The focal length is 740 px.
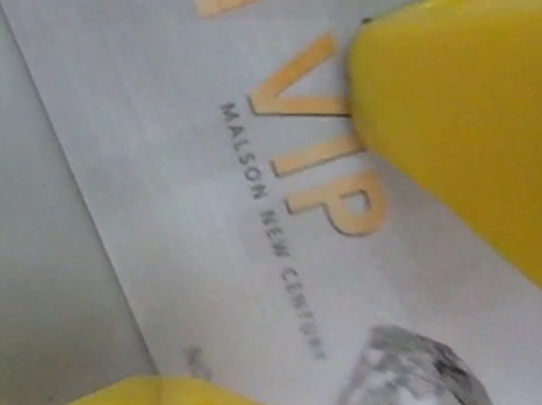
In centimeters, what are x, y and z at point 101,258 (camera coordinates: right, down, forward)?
(-2.3, 0.8, 9.7)

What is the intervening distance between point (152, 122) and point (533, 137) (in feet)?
0.146

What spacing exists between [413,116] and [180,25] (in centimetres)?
3.0

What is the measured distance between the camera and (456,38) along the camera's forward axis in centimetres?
7.5

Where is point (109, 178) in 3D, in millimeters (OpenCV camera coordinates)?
(-21, -3, 94)

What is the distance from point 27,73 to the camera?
88 mm

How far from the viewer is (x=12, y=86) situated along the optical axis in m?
0.088

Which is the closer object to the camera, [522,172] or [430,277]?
[522,172]

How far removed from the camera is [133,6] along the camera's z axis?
0.288ft

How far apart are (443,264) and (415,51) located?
35 mm

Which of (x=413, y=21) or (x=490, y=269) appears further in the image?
(x=490, y=269)

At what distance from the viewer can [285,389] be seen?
107 mm

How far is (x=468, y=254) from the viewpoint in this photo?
0.105m

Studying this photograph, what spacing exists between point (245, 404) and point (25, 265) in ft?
0.111

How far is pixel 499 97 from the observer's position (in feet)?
0.240

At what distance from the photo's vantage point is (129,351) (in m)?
0.103

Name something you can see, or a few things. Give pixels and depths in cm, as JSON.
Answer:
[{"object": "credit card", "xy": [299, 163], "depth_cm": 9.8}]
